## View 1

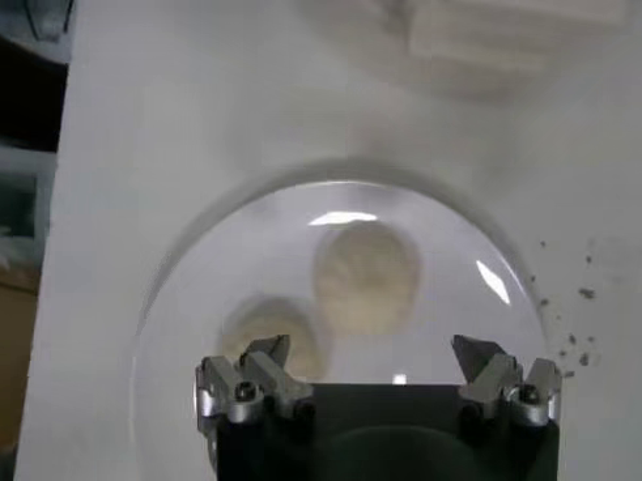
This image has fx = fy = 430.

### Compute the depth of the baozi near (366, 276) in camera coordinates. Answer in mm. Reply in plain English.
I'd say 339 millimeters.

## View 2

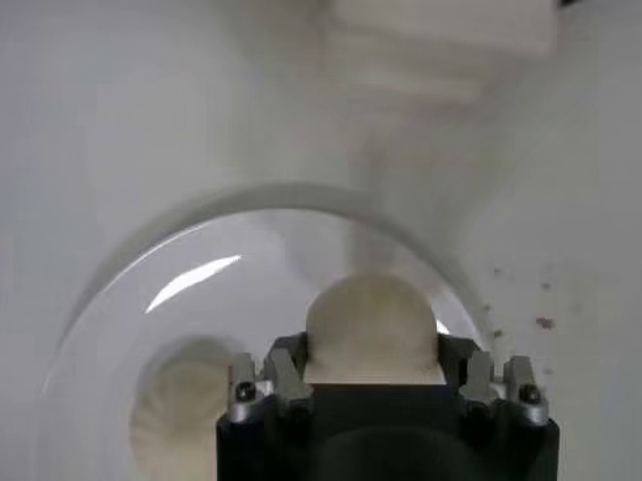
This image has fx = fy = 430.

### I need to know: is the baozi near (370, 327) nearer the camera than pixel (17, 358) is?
Yes

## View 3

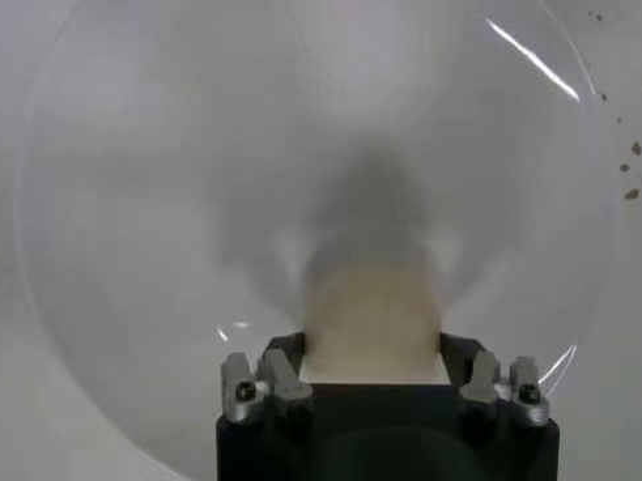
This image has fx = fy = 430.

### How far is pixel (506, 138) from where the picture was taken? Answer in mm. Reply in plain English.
Roughly 243 millimeters.

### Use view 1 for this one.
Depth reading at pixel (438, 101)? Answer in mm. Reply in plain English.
I'd estimate 359 millimeters.

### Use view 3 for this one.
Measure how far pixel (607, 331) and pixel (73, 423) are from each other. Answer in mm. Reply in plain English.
Straight line: 320 millimeters.

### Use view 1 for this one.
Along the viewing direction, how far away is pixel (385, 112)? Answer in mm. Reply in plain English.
358 millimeters or so.

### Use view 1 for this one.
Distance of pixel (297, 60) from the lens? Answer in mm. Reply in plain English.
The depth is 360 millimeters.

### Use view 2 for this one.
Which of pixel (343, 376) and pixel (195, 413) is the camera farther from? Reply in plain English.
Pixel (195, 413) is further.

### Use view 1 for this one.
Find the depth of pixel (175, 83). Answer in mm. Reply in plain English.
Approximately 357 millimeters.

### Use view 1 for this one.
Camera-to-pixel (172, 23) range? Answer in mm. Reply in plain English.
Maybe 361 millimeters.

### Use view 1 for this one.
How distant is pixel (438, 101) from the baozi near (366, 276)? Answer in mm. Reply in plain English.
Roughly 162 millimeters.

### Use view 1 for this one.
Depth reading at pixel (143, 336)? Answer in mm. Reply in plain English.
I'd say 318 millimeters.

